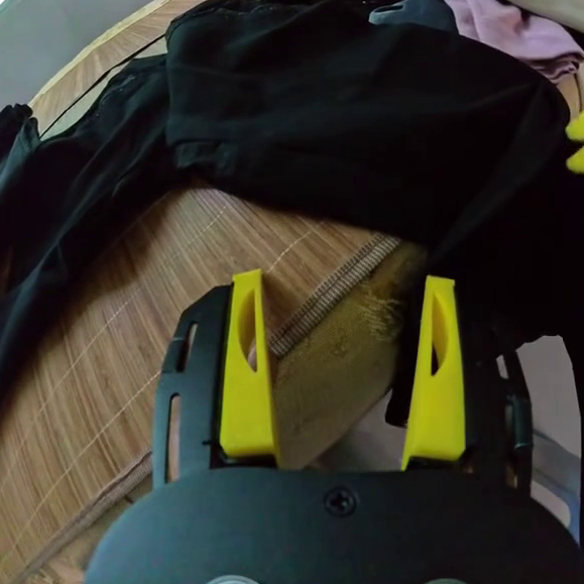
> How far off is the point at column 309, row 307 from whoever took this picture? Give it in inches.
10.7 inches
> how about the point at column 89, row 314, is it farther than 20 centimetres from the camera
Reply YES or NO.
YES
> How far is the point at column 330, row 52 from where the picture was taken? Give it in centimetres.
35.5 centimetres
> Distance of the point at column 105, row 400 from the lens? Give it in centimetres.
30.8 centimetres
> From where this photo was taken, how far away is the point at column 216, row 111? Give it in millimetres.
371 millimetres
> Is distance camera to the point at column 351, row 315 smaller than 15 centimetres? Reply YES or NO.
NO
